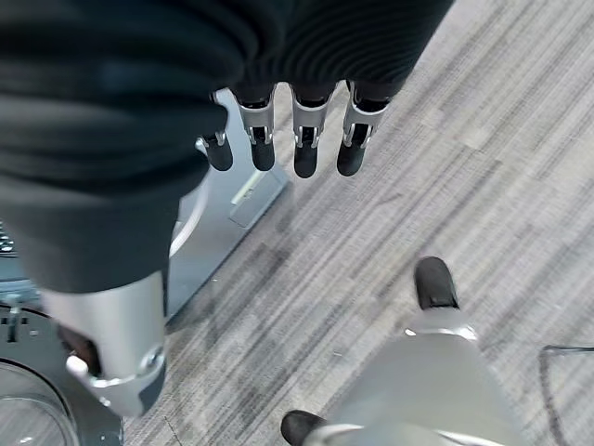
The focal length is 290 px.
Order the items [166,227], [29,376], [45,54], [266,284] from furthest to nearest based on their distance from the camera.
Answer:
1. [266,284]
2. [29,376]
3. [166,227]
4. [45,54]

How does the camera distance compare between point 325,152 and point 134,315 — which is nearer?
point 134,315

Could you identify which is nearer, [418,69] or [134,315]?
[134,315]

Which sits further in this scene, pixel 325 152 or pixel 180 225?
pixel 325 152

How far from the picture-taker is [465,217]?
57.9 centimetres

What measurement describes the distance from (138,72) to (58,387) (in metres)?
0.52

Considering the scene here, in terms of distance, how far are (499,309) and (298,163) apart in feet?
1.75

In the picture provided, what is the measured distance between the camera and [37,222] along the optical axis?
0.05 metres

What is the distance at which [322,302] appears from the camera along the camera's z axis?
2.030ft

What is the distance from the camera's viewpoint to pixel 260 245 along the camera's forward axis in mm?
699

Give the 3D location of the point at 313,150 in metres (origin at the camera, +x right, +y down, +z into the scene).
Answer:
(0.019, -0.054, 0.183)

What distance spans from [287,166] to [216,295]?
0.36 m

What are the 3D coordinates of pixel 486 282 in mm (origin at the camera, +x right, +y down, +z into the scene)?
(377, 84, 544)

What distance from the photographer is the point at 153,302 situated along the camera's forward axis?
0.07 m

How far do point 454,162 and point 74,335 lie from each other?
69.7 centimetres

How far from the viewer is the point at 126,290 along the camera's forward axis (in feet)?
0.21

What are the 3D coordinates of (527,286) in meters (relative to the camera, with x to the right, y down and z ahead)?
(0.437, 0.088, 0.525)

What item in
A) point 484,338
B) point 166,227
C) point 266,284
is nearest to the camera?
point 166,227

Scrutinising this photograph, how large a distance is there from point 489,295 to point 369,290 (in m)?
0.21

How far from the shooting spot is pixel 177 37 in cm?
4.8

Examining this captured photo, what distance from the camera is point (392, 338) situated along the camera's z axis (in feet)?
1.84

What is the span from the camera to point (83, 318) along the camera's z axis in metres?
0.06

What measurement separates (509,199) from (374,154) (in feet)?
0.89
